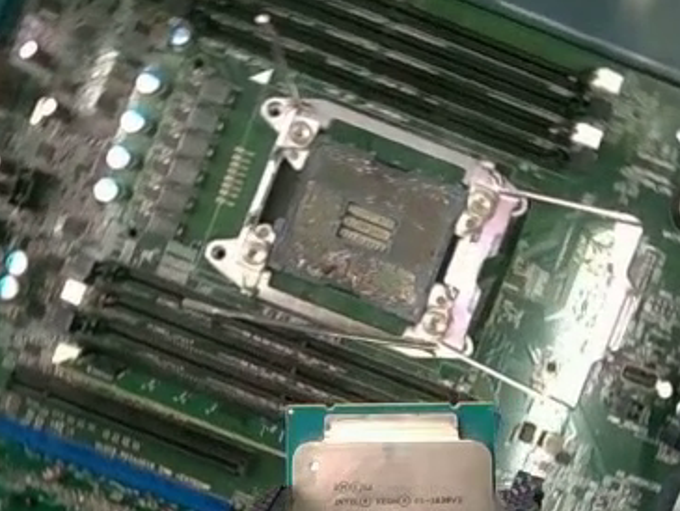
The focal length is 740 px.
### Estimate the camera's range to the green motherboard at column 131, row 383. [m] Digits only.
0.269

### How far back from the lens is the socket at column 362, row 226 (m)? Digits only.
0.267

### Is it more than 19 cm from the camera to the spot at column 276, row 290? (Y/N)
Y

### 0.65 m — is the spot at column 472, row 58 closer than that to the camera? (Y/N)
Y

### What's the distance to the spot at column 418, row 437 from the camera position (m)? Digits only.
0.156

